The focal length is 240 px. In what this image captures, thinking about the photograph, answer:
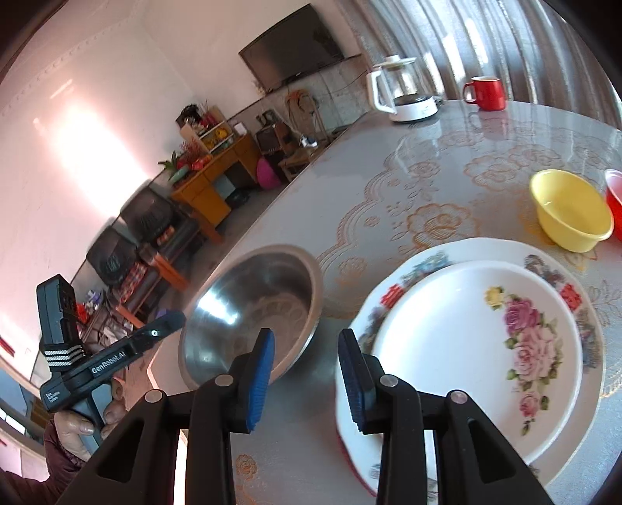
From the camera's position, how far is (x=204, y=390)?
71mm

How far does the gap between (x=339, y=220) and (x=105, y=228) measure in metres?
2.83

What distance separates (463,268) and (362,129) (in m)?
0.56

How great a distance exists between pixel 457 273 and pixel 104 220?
10.136 ft

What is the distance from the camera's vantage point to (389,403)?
6.8cm

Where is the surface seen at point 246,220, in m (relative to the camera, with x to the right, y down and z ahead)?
(-0.637, -0.557, 2.513)

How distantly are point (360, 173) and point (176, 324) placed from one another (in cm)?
37.0

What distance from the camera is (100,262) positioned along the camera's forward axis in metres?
1.88

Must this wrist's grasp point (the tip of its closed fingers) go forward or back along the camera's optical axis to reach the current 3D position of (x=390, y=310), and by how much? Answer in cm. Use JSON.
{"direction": "forward", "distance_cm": 3.1}

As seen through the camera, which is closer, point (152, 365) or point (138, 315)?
point (152, 365)

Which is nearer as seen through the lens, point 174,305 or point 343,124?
point 343,124

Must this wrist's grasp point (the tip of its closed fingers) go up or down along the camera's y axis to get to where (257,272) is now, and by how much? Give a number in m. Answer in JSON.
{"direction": "up", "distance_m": 0.035}

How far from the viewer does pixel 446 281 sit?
15.4 centimetres

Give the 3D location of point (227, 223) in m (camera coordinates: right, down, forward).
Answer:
(-0.924, -0.571, 2.726)

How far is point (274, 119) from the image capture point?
215.5 centimetres

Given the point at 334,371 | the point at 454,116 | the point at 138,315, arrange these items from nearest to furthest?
the point at 334,371
the point at 454,116
the point at 138,315

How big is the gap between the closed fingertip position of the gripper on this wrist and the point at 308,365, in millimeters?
92

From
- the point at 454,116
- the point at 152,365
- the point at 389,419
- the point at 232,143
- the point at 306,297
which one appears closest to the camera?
the point at 389,419

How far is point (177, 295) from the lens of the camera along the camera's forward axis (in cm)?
224.1

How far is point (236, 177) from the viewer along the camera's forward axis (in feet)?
9.39

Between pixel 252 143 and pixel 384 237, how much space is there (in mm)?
2843

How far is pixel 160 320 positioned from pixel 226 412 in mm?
161

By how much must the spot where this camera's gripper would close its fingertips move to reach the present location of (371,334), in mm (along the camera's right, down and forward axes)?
(46, 8, 32)

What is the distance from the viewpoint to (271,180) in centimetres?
256.8

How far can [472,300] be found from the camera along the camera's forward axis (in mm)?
148

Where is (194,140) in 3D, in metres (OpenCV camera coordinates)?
(-1.324, -1.582, 2.335)

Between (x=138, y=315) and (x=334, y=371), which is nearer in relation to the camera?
(x=334, y=371)
